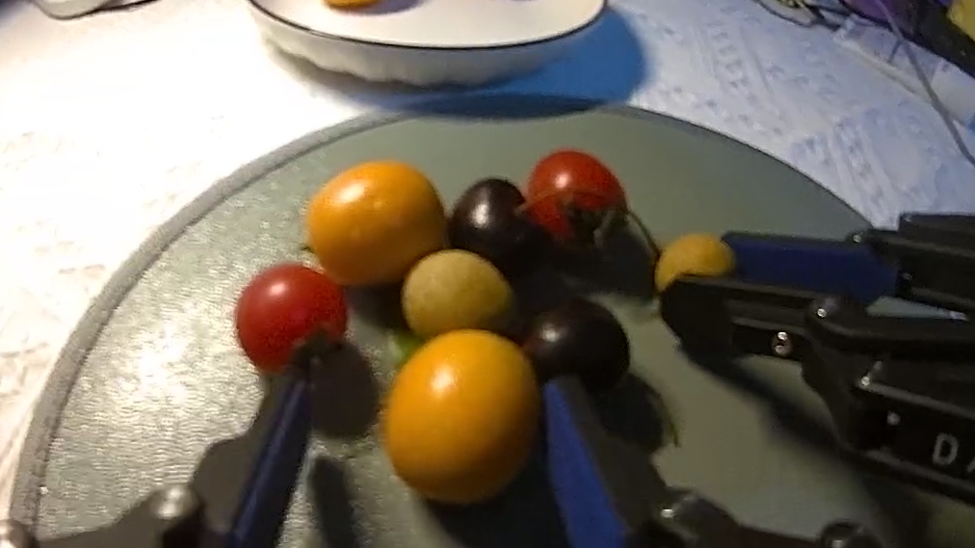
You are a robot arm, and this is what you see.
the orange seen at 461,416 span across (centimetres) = 3.0
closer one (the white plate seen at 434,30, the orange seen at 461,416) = orange
